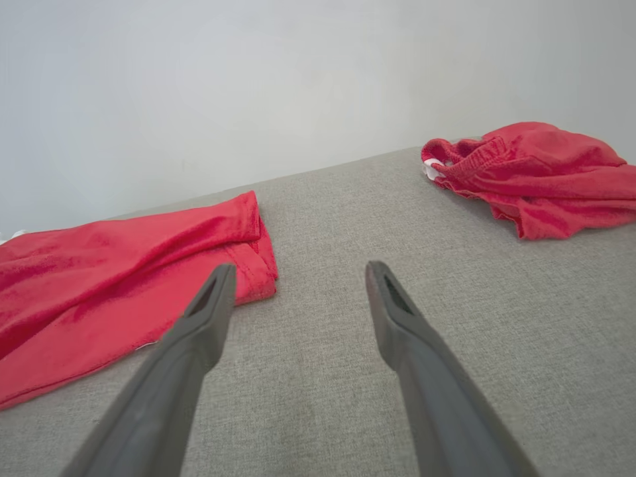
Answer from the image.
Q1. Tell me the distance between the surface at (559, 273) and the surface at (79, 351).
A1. about 32.8 cm

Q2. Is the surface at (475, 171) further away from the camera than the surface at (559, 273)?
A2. yes

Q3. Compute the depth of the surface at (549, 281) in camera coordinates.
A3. about 21.0 cm

